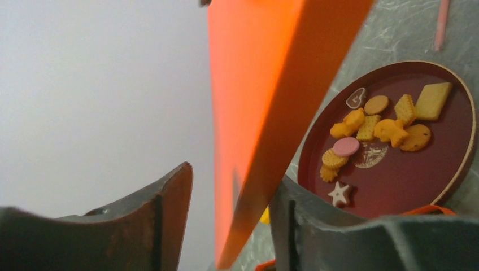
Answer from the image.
Q: Using a camera-centered coordinate system with x right, y down, z forward, where is the cookies, in centimetres?
A: (22.5, -1.0, 36.0)
Q: Where would the white star be in the camera's coordinate system (x right, y down, z forward)? Give x, y, z in centimetres.
A: (16.6, 9.4, 40.1)
Q: Where would the gold emblem be in the camera's coordinate system (x right, y down, z forward)? Give x, y, z in centimetres.
A: (21.5, 2.7, 39.6)
Q: With axes x right, y down, z forward, give the vector in centimetres that goes from the camera to the pink round.
A: (18.9, 1.8, 42.9)
